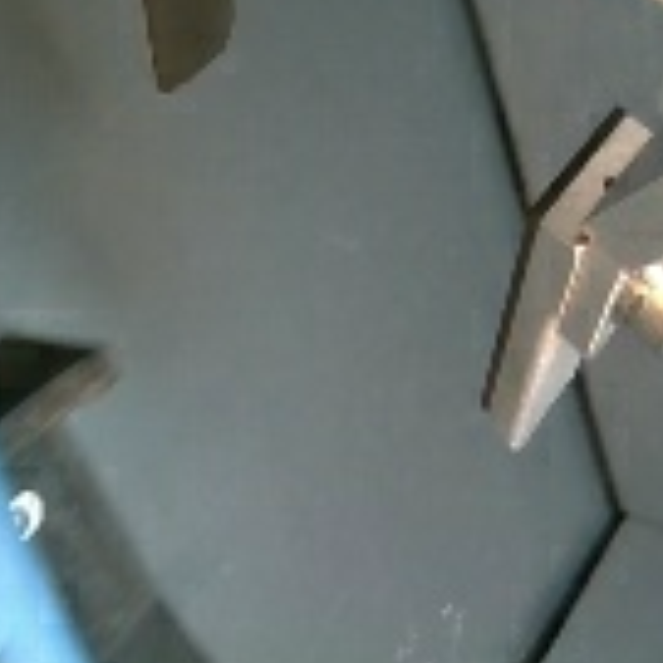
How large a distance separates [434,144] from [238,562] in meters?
0.15

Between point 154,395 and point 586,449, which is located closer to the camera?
point 154,395

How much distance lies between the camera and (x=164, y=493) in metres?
0.25

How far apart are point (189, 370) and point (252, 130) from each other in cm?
6.6

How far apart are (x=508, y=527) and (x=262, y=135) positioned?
17.7cm

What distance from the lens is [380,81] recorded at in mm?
298

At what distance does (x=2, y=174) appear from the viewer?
0.21 meters

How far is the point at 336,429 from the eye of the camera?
0.944 feet

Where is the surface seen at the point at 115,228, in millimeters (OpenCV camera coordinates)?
(-67, -24, 234)

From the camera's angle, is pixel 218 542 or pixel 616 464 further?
pixel 616 464

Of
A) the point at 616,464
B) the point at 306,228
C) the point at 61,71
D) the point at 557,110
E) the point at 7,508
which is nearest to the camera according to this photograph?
the point at 7,508

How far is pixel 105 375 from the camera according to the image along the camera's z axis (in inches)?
6.23

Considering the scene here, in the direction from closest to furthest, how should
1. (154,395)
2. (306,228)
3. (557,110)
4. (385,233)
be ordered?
(154,395), (306,228), (385,233), (557,110)

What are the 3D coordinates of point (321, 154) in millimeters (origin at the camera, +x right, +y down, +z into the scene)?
(-4, -48, 281)

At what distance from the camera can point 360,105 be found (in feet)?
0.96

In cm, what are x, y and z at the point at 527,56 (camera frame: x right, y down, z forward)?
(8.1, -8.5, 32.2)

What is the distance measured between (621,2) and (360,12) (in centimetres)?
10.6

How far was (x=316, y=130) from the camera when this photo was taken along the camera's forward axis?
0.28 m

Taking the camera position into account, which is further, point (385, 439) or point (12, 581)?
point (385, 439)

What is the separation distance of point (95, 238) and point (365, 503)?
130 millimetres

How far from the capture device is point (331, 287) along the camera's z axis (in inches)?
11.23

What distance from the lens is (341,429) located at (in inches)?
11.41

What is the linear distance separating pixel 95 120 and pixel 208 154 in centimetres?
3.9
